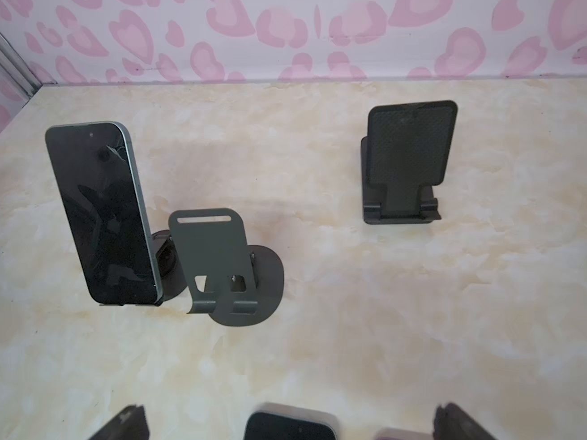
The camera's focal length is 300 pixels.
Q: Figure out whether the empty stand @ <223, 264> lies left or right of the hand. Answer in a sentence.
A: With the gripper as reference, the empty stand @ <223, 264> sits to the left.
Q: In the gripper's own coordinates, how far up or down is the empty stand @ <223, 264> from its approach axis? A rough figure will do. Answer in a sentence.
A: The up/down offset of the empty stand @ <223, 264> from the tool axis, in the end effector's frame, is 1 inch down.
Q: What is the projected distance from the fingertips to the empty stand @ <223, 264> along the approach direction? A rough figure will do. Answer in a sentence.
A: The approach-axis offset between the TCP and the empty stand @ <223, 264> is 6 inches.
